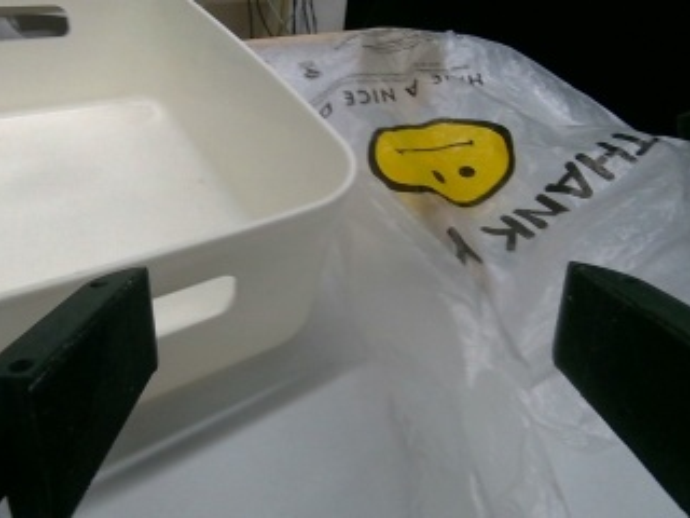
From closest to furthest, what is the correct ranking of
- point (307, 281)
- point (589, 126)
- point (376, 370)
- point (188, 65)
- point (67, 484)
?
point (67, 484), point (307, 281), point (376, 370), point (188, 65), point (589, 126)

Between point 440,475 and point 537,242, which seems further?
point 537,242

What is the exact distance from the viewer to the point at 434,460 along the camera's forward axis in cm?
20.3

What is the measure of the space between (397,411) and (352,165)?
4.46 inches

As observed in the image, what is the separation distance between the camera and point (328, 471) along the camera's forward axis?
0.192m

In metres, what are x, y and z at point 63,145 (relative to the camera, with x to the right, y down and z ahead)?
(-0.193, -0.078, 0.304)

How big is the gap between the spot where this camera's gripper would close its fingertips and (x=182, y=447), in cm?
12.0

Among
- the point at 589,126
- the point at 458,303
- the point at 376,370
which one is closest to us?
the point at 376,370

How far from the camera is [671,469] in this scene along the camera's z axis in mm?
76

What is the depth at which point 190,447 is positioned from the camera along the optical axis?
0.186 meters

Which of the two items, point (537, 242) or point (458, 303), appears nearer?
point (458, 303)

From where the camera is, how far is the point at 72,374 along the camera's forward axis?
6.5cm

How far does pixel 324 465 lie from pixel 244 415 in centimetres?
4.0

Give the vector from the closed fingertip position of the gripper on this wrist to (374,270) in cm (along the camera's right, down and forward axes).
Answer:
(1.6, -0.1, 16.4)

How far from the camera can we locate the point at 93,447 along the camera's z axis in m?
0.071

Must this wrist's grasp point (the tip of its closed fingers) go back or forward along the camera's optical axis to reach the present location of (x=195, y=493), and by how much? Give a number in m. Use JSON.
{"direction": "forward", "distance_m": 0.061}

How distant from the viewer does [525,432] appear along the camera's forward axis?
0.725 ft

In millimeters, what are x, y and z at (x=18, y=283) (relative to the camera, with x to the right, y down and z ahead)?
(-165, 13, 222)

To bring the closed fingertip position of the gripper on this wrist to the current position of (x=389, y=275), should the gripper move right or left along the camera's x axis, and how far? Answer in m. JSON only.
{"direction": "right", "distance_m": 0.025}

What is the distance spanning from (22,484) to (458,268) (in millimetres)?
260

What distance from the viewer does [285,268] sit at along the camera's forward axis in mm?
175

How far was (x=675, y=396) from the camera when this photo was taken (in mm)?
74

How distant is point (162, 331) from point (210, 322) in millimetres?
18

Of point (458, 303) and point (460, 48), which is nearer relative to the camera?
point (458, 303)

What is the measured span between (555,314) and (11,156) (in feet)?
1.159

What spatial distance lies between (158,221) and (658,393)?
0.255m

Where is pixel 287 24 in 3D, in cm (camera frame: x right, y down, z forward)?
(-20.3, -82.1, 162.5)
